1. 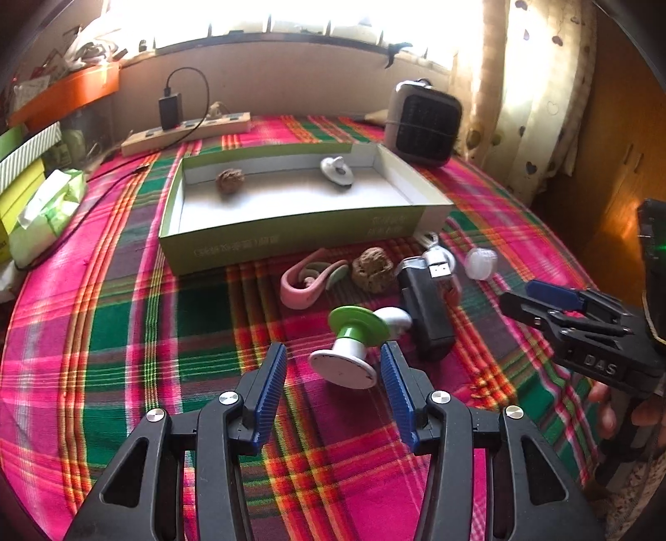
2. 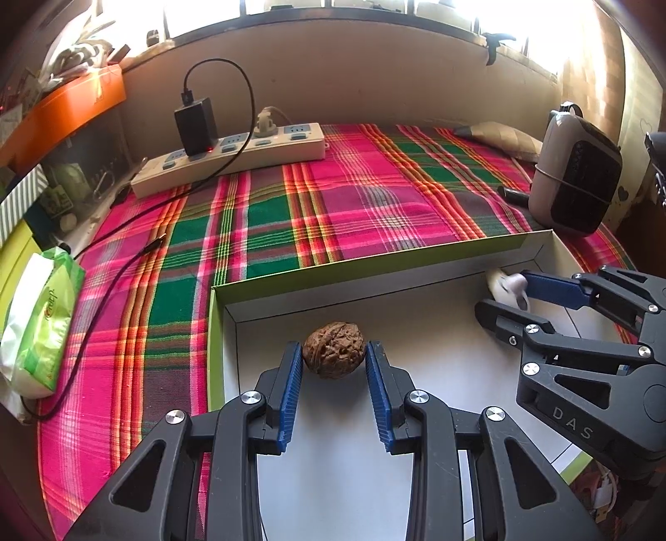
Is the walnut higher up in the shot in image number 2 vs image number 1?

no

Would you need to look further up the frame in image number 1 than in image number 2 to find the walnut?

yes

